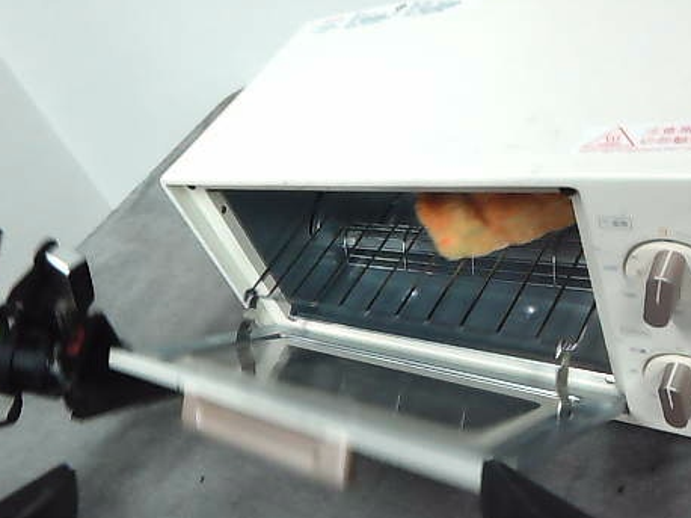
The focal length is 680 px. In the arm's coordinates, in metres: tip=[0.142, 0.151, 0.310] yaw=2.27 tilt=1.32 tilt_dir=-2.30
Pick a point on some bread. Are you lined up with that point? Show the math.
Bread: pixel (468, 224)
Where the gripper would land, going straight down: below the image
Gap right in the image ≈ 0.051 m
Gap up in the image ≈ 0.256 m
Image right, in the arm's axes = (cos(yaw), sin(yaw)) = (cos(2.27), sin(2.27)) = (-0.644, 0.765)
Image up, in the arm's axes = (-sin(yaw), cos(yaw)) = (-0.765, -0.644)
Move = gap right * image right + gap up * image up = 0.051 * (-0.644, 0.765) + 0.256 * (-0.765, -0.644) = (-0.229, -0.126) m
New position = tip + move = (0.142, 0.151) + (-0.229, -0.126) = (-0.087, 0.025) m
Distance to move = sqrt((-0.229)^2 + (-0.126)^2) = 0.261 m
Lined up (within 0.02 m)? 0.261 >= 0.02, so no
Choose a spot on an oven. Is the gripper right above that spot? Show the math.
Oven: pixel (383, 349)
Where the gripper would land, going straight down: below the image
Gap right in the image ≈ -0.037 m
Gap up in the image ≈ 0.311 m
Image right, in the arm's axes = (cos(yaw), sin(yaw)) = (cos(2.27), sin(2.27)) = (-0.644, 0.765)
Image up, in the arm's axes = (-sin(yaw), cos(yaw)) = (-0.765, -0.644)
Move = gap right * image right + gap up * image up = -0.037 * (-0.644, 0.765) + 0.311 * (-0.765, -0.644) = (-0.214, -0.229) m
New position = tip + move = (0.142, 0.151) + (-0.214, -0.229) = (-0.072, -0.078) m
Distance to move = sqrt((-0.214)^2 + (-0.229)^2) = 0.313 m
Lined up (within 0.02 m)? 0.313 >= 0.02, so no
